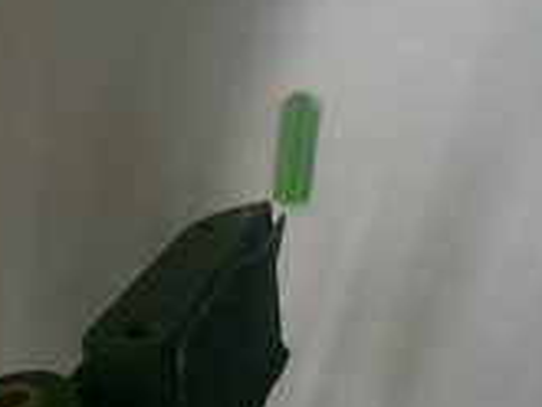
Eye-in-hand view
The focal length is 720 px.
- From this vantage point, how far off is the surface at 248,320?
a. 19.3 cm
b. 9.4 cm
- b. 9.4 cm
- what is distance of the surface at 500,96 to the camera
a. 15.6 cm
b. 33.0 cm
c. 7.3 cm
- a. 15.6 cm
- From where the camera stands, is the surface at 172,385 or the surface at 307,270 closer?
a. the surface at 172,385
b. the surface at 307,270
- a. the surface at 172,385
